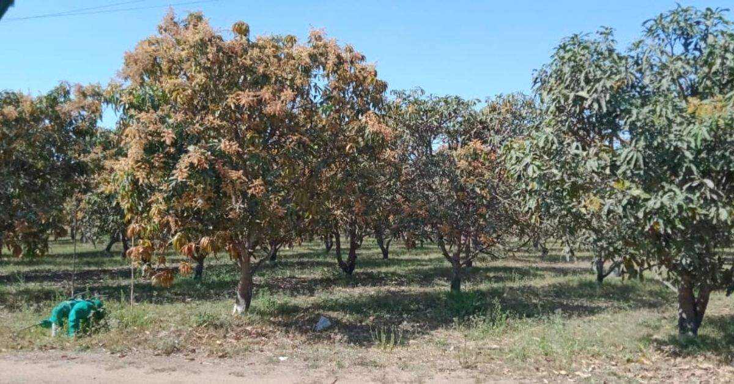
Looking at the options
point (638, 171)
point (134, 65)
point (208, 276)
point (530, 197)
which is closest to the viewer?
point (638, 171)

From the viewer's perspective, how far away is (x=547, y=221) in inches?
322

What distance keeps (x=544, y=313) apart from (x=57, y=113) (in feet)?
36.7

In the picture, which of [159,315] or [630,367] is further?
[159,315]

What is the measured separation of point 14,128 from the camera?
11.6m

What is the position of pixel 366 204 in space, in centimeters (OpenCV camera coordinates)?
(-2, 27, 1230)

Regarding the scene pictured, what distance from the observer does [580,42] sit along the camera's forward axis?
7.33 metres

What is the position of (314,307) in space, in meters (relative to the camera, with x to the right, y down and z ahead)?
(-1.10, 2.39, 11.84)

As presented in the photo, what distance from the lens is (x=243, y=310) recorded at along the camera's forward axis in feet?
34.6

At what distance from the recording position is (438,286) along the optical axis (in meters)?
16.0

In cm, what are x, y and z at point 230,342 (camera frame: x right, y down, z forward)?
(-206, 227, 864)

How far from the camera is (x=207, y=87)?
887 centimetres

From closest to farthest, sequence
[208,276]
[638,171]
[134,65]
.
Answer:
[638,171]
[134,65]
[208,276]

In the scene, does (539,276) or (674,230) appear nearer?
(674,230)

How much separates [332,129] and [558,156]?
3973 millimetres

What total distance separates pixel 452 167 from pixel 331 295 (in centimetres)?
440

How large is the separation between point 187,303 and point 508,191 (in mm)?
7490

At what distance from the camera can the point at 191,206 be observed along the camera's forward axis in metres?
8.23

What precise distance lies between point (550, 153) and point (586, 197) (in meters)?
0.73

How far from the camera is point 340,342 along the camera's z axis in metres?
8.88

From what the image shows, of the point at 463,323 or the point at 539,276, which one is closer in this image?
the point at 463,323

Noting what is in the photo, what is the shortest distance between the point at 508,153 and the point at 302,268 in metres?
14.4

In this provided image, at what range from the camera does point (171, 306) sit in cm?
1201
